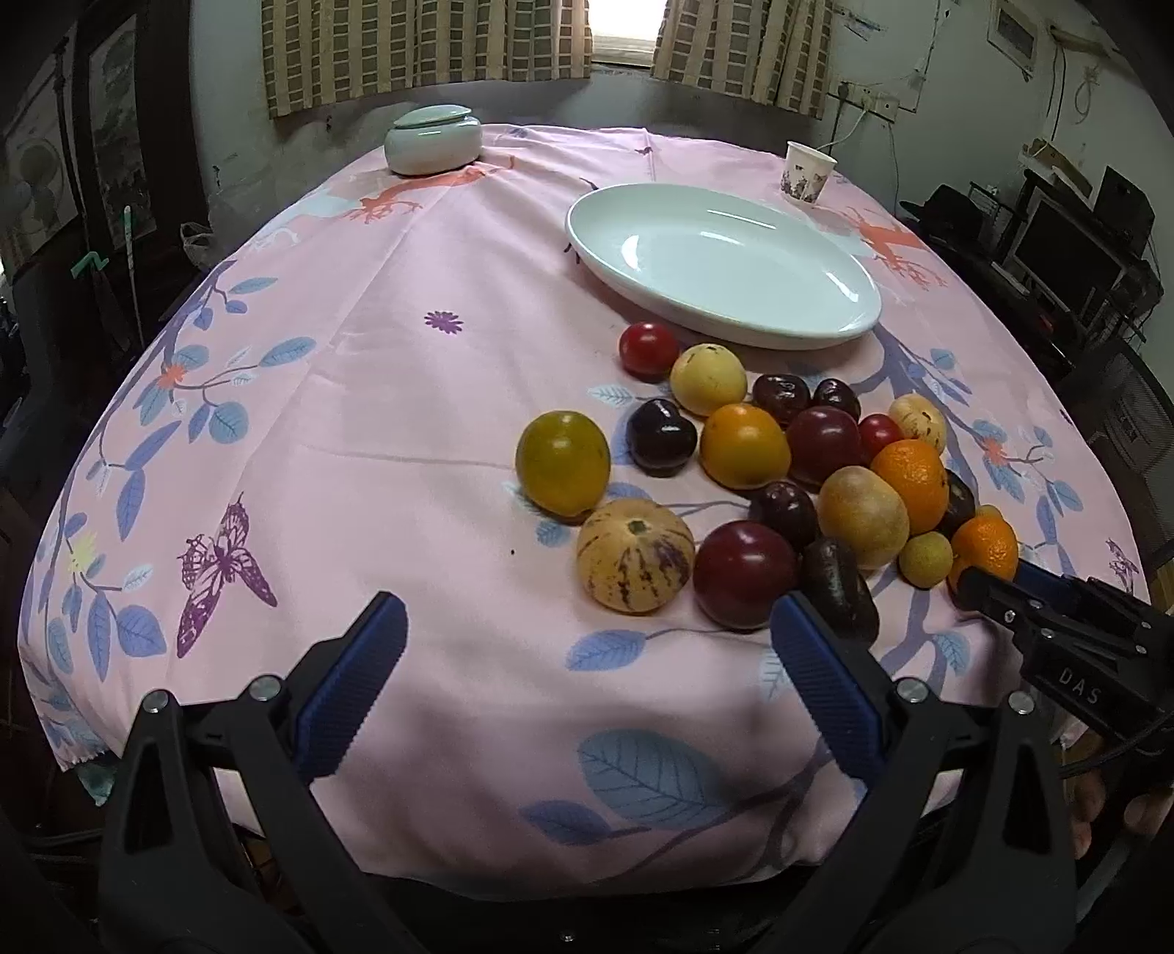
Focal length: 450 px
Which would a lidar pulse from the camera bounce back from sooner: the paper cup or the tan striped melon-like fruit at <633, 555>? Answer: the tan striped melon-like fruit
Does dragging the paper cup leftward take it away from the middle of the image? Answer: no
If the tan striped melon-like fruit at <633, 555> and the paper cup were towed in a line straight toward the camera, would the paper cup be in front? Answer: no
